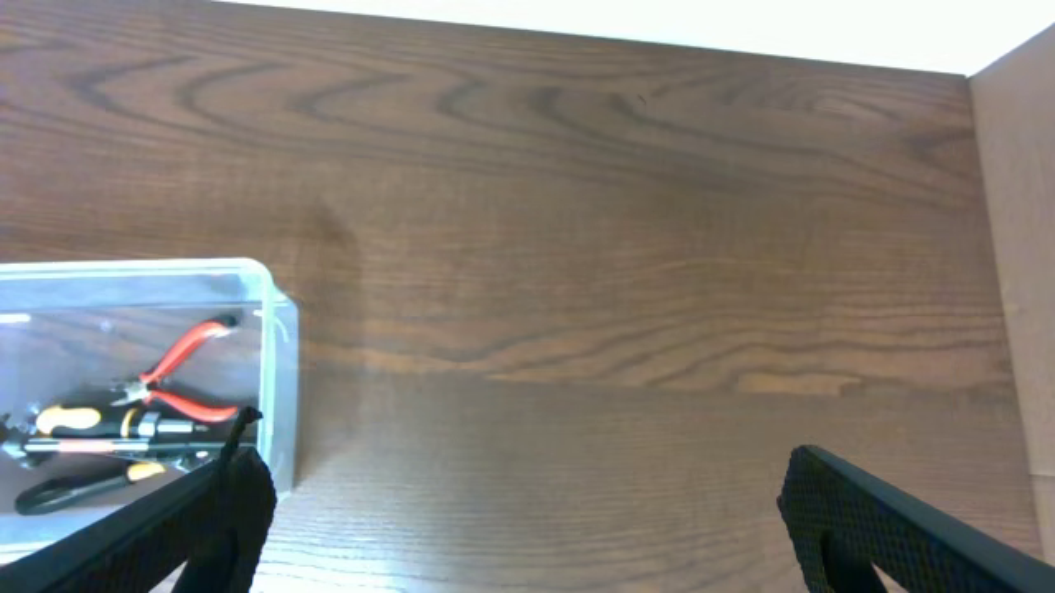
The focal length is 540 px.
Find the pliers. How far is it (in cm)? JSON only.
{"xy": [140, 389], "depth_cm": 42.0}
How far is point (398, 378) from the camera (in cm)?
45.8
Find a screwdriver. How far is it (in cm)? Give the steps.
Position in the image: (86, 420)
Edge pixels: (35, 421), (193, 421)
Apparent span = 193 - 35 = 158 px
Actual span ≈ 11.5 cm
Depth = focal length · actual span / apparent span = 540 · 11.5 / 158 = 39.3 cm
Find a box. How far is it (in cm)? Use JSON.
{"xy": [96, 315], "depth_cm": 44.9}
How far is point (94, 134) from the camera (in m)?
0.483
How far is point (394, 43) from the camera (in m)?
0.528
